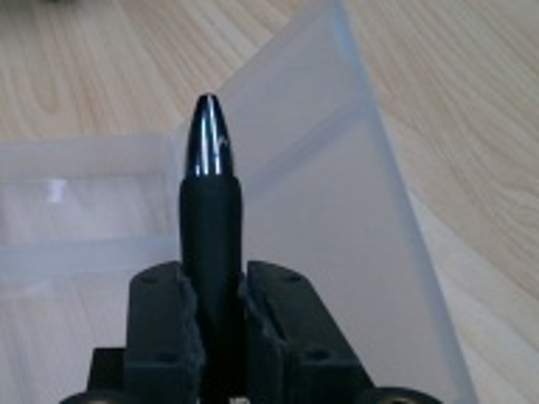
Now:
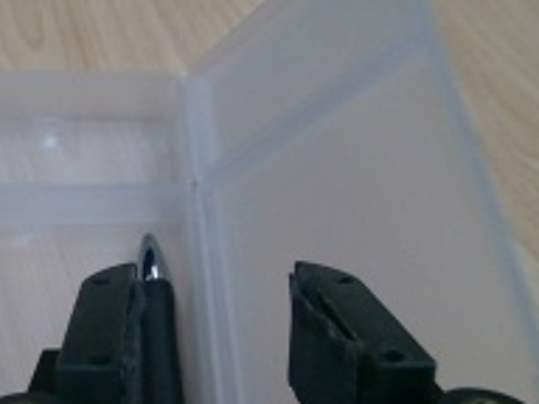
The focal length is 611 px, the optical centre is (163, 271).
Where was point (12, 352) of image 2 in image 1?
[40, 386]
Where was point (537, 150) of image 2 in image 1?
[513, 179]
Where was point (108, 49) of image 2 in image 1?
[115, 109]
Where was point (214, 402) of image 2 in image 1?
out of view
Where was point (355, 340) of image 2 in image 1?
on the gripper
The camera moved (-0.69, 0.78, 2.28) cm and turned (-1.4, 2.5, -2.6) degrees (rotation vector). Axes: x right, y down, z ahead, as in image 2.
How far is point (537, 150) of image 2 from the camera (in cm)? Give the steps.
Same point in image 1: (513, 179)
Lens distortion: small
Corrected for the turn = (513, 179) rotated by (1.4, -2.5, 2.6) degrees = (484, 181)
Parallax in x = 484 - 537 = -53 px
Pixels from centre = 484 - 163 = 321 px
Depth = (focal length × move right - pixels from centre × move ahead) / parallax = (611 × (-0.69) - 321 × 2.28) / (-53) = (-421.59 - 731.88) / (-53) = -1153.47 / (-53) = 21.8 cm
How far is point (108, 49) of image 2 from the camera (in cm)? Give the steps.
Same point in image 1: (115, 109)
Lens distortion: small
Corrected for the turn = (115, 109) rotated by (1.4, -2.5, 2.6) degrees = (95, 90)
Parallax in y = 90 - 49 = 41 px
Pixels from centre = 90 - 271 = -181 px
Depth = (focal length × move down - pixels from centre × move ahead) / parallax = (611 × 0.78 - (-181) × 2.28) / 41 = (476.58 - (-412.68)) / 41 = 889.26 / 41 = 21.7 cm
